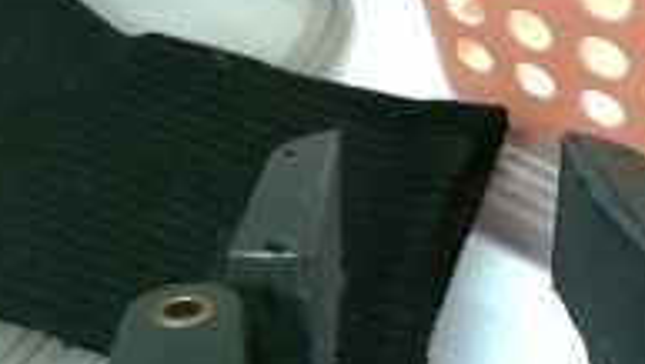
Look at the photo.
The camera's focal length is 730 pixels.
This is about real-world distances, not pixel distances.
What is the direct line distance between point (409, 275) and point (419, 111)? Tell me briefly.
=> Roughly 4.4 cm.
Camera-to-point (409, 275) range? Tell me briefly.
=> 12.8 cm, roughly.
Now determine: point (526, 362) or point (419, 111), which is farther from the camera? Answer in a sentence.
=> I think point (419, 111).
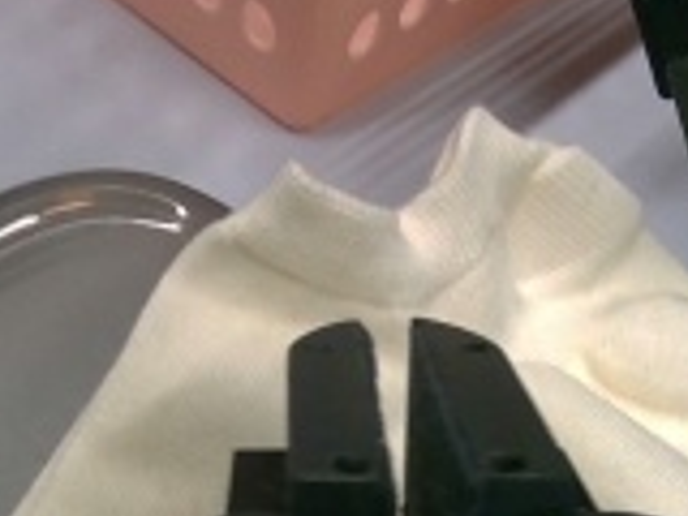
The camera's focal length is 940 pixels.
What is the direct line distance between point (660, 350) and point (518, 92)? Tell me briefly.
=> Roughly 8.4 cm.
Camera-to-point (621, 475) range? Tell me briefly.
=> 13.6 cm, roughly.
Now determine: point (660, 350) or point (307, 273), which is farther from the camera? Answer in a sentence.
=> I think point (660, 350).
